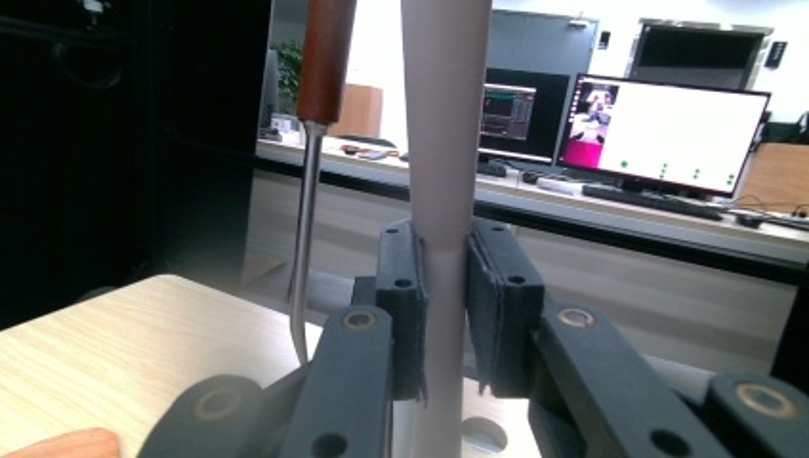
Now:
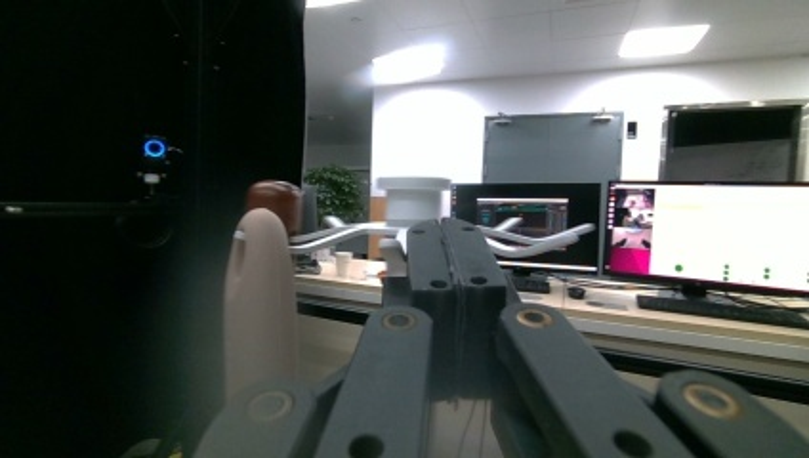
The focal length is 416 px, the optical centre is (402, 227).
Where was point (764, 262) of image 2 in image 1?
[696, 163]
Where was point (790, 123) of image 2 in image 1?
[749, 51]
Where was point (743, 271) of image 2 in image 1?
[677, 171]
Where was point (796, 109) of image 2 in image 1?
[758, 38]
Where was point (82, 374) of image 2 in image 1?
[31, 214]
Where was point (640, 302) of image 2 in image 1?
[585, 191]
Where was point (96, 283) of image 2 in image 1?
[36, 118]
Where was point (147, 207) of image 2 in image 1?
[91, 38]
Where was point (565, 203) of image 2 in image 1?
[533, 92]
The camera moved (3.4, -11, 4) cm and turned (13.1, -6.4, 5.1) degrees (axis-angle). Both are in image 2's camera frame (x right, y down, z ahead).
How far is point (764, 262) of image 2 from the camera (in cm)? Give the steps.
Match in image 1: (696, 163)
Lens distortion: small
Corrected for the turn = (696, 163) rotated by (-13.1, 6.4, -5.1) degrees = (763, 227)
Parallax in y = 227 - 262 = -35 px
Pixels from centre = 227 - 227 = 0 px
Depth = (focal length * move down - pixels from centre * move ahead) / parallax = (416 * (-11) - 0 * 4) / (-35) = (-4576 - 0) / (-35) = -4576 / (-35) = 130.7 cm
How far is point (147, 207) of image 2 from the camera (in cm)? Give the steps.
Match in image 1: (91, 38)
Lens distortion: small
Corrected for the turn = (91, 38) rotated by (-13.1, 6.4, -5.1) degrees = (165, 175)
Parallax in y = 175 - 207 = -32 px
Pixels from centre = 175 - 227 = -52 px
Depth = (focal length * move down - pixels from centre * move ahead) / parallax = (416 * (-11) - (-52) * 4) / (-32) = (-4576 - (-208)) / (-32) = -4368 / (-32) = 136.5 cm
